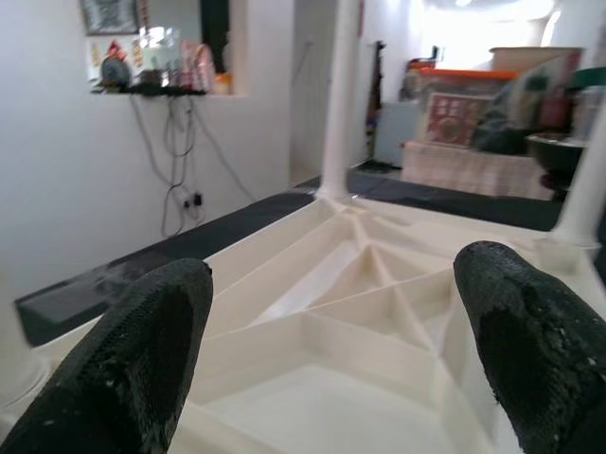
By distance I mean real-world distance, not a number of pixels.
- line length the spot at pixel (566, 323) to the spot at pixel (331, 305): 21 cm
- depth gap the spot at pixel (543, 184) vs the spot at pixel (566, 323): 98 cm
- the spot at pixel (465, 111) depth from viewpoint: 129 cm
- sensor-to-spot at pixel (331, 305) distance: 26 cm
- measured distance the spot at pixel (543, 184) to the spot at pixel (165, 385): 120 cm
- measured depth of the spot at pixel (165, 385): 7 cm
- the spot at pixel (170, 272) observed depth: 8 cm
